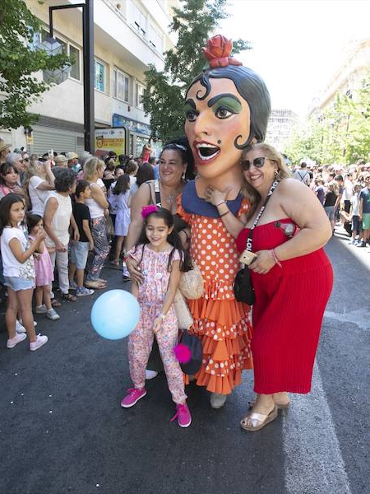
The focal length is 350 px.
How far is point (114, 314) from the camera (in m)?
2.105
